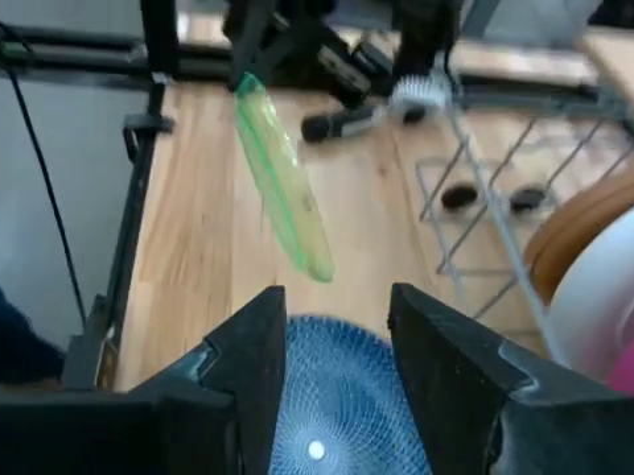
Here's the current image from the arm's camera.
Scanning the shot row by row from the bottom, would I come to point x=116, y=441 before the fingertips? Yes.
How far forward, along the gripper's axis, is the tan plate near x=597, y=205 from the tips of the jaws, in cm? 20.6 centimeters from the fingertips.
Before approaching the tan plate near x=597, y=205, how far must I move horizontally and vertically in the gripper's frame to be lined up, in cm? Move the gripper 21.1 centimeters to the right and 3.4 centimeters down.
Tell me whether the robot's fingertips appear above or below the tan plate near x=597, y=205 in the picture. The robot's fingertips appear below the tan plate near x=597, y=205 in the picture.
